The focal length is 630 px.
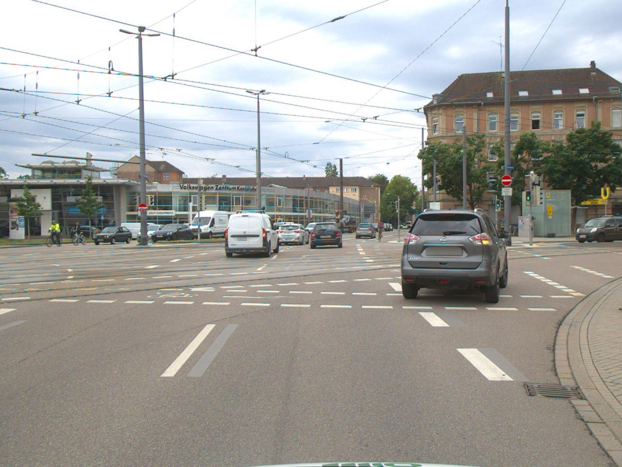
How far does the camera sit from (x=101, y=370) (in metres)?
6.40

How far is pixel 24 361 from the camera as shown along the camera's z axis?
6.66 m

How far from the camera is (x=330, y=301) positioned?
1164cm

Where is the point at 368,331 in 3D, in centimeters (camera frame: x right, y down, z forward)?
(78, 127, 854)

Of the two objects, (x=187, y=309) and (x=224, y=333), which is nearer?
(x=224, y=333)

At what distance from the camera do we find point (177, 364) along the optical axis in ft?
21.7

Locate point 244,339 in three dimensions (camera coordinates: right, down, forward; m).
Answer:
(-0.84, 1.27, 8.00)

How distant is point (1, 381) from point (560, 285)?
39.6 feet

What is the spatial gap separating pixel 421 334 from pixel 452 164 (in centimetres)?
6016

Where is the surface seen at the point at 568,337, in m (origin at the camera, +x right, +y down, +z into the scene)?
(3.42, 1.33, 8.22)

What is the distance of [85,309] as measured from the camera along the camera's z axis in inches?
408

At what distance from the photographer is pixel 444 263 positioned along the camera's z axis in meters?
10.9

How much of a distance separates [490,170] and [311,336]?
2596 inches

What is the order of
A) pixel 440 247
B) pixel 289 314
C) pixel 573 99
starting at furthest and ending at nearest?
1. pixel 573 99
2. pixel 440 247
3. pixel 289 314

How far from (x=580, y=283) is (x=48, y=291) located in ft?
39.7

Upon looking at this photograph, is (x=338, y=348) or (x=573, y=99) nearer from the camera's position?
(x=338, y=348)

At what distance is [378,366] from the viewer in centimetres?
658

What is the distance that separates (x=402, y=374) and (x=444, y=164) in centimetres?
6588

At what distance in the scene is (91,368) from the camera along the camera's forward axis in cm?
647

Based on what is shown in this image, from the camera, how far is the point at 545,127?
75.4 m

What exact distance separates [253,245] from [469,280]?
15304 millimetres

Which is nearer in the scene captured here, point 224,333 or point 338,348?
point 338,348

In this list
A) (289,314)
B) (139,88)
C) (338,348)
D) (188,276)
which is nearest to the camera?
(338,348)
